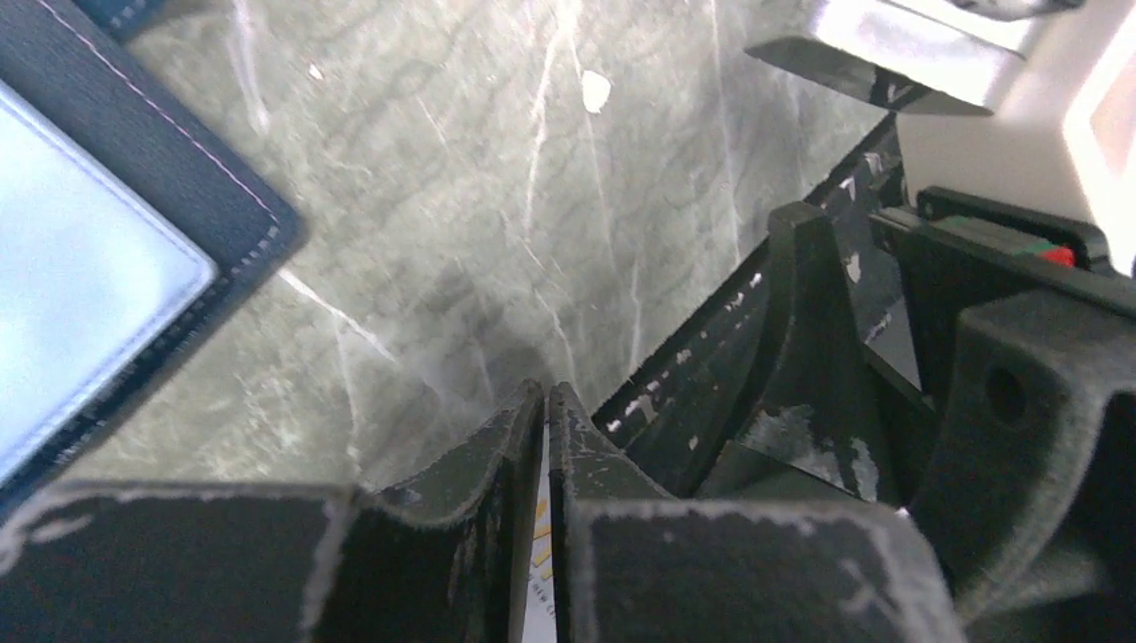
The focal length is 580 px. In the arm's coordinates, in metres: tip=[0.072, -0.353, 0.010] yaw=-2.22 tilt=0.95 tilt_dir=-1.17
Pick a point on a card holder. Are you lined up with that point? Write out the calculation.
Card holder: pixel (81, 81)
Going straight down, the gripper lands at: (533, 389)
Gap right in the picture ~ -0.088 m
Gap up in the picture ~ 0.061 m
Picture right, in the arm's axes = (cos(yaw), sin(yaw)) = (cos(-2.22), sin(-2.22)) = (-0.605, -0.797)
Picture up, in the arm's axes = (-sin(yaw), cos(yaw)) = (0.797, -0.605)
Move = gap right * picture right + gap up * picture up = -0.088 * (-0.605, -0.797) + 0.061 * (0.797, -0.605) = (0.102, 0.033) m
New position = tip + move = (0.072, -0.353) + (0.102, 0.033) = (0.174, -0.320) m
Length of the move = sqrt(0.102**2 + 0.033**2) = 0.107 m
Lined up (within 0.02 m)? 0.107 >= 0.02, so no
